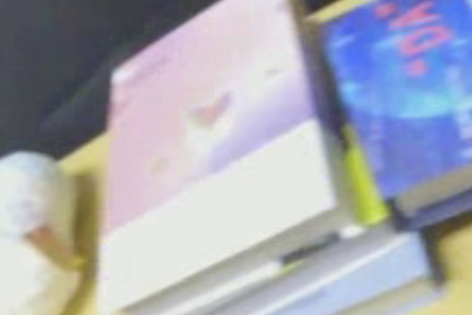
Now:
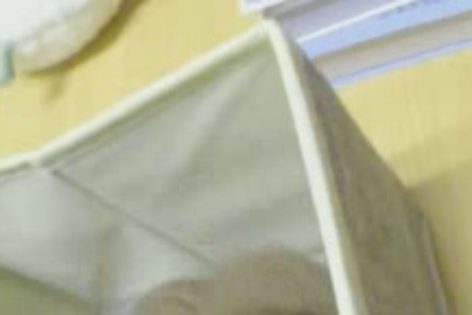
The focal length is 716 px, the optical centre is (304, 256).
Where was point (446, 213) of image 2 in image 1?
out of view
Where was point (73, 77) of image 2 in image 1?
out of view
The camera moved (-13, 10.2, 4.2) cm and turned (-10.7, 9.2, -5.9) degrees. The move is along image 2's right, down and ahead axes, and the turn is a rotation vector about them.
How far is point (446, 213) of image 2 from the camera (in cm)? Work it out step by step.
In image 1: out of view, so can't triangulate
Estimated depth ≈ 34.2 cm
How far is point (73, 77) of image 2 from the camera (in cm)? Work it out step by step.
In image 1: out of view, so can't triangulate
Estimated depth ≈ 48.4 cm
